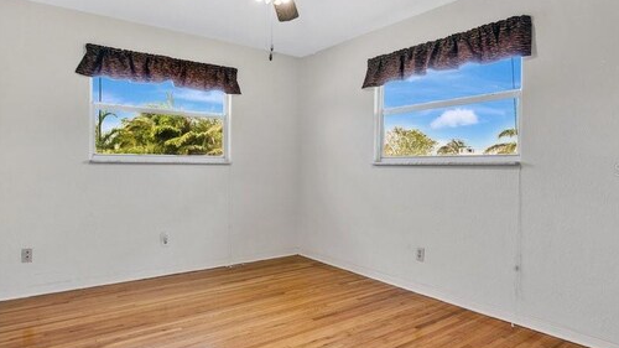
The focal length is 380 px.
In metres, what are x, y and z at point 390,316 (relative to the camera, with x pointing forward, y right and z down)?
(2.90, 0.60, 1.06)

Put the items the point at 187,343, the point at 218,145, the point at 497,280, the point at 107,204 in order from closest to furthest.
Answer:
the point at 187,343
the point at 497,280
the point at 107,204
the point at 218,145

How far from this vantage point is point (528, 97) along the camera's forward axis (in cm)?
276

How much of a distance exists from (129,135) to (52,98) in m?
0.69

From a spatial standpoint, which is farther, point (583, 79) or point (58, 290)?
point (58, 290)

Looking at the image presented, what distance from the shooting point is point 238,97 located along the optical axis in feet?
14.0

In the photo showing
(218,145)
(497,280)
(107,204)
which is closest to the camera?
(497,280)

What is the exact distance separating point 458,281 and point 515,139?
1.19 metres

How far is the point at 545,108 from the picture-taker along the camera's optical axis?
2668 mm

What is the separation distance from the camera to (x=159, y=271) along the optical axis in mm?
3753

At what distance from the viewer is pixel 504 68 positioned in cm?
295

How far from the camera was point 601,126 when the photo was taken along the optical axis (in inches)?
95.3

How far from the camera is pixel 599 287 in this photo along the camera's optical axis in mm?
2437

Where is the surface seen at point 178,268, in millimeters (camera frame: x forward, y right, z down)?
(3873, -1334, 957)

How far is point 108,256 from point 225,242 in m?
1.18

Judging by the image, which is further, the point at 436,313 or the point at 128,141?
the point at 128,141

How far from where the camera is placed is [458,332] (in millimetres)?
2632

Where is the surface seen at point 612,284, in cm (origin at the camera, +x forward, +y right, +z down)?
(239, 181, 66)

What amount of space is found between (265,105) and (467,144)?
2.28 meters

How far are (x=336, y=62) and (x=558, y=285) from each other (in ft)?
9.57

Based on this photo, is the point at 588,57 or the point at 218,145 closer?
the point at 588,57

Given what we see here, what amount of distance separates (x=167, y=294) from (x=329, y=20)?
2819 mm

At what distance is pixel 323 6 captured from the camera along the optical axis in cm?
322
